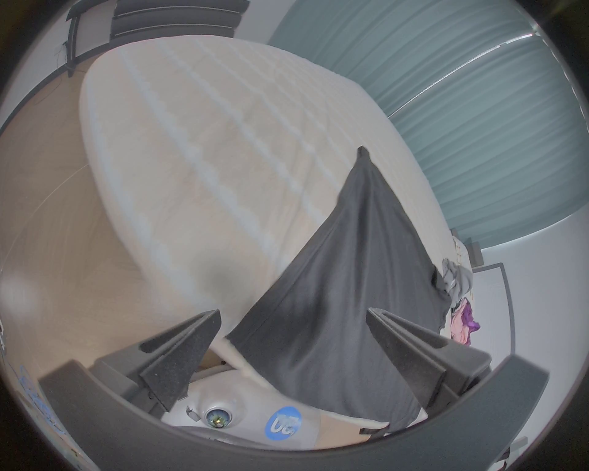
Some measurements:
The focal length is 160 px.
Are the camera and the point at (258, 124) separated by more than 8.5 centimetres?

yes

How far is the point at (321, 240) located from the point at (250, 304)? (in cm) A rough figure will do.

Between the point at (321, 240) and the point at (250, 304), the distance is 10 centimetres.

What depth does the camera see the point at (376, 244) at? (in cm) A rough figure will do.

The point at (376, 244) sits 23 centimetres from the camera.

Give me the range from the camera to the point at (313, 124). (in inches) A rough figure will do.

From the viewpoint of this photo, the point at (313, 124) is 10 inches away.

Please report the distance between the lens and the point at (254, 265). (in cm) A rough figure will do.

The distance from the camera to the point at (254, 265) is 13 centimetres.

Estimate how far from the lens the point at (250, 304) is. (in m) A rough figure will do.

The camera is separated from the point at (250, 304) by 0.12 metres.

